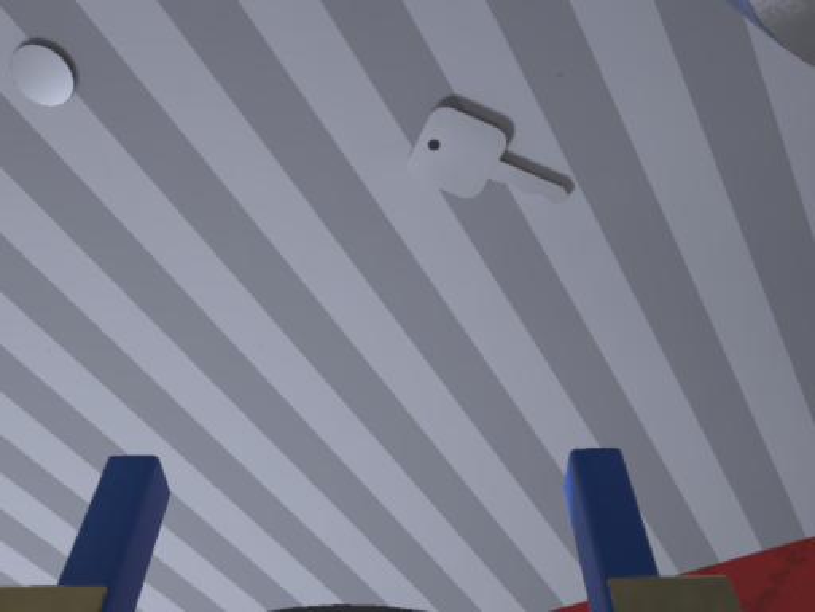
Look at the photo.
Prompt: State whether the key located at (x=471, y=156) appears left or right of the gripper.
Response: Right.

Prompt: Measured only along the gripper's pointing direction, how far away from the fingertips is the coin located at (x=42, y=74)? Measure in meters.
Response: 0.121 meters ahead.

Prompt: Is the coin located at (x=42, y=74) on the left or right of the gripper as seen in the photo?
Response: Going by the photo, left.

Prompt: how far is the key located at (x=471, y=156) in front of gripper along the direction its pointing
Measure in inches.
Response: Estimated 4.5 inches.

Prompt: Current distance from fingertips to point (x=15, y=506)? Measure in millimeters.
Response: roughly 274 millimeters

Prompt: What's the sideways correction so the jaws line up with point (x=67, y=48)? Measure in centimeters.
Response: It's 9.3 centimeters left.

